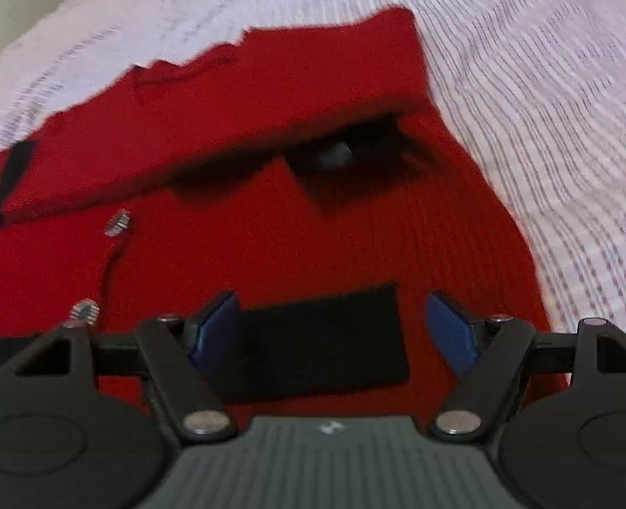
lens-to-surface at column 2, row 230 distance:
297mm
the surface at column 75, row 59 depth estimate:
556mm
Euclidean distance the surface at column 259, row 351 to the surface at column 400, row 29:
269mm
closer to viewer the surface at column 259, row 351 vs the surface at column 400, row 29:
the surface at column 259, row 351
sensor-to-surface at column 187, row 370 distance:
77mm
estimated 3D distance, the surface at column 187, row 370 to the surface at column 75, row 59:
673mm
the surface at column 44, row 88 distance from the surface at column 0, row 219:
330mm
the surface at column 44, row 88 distance from viewpoint:
517mm
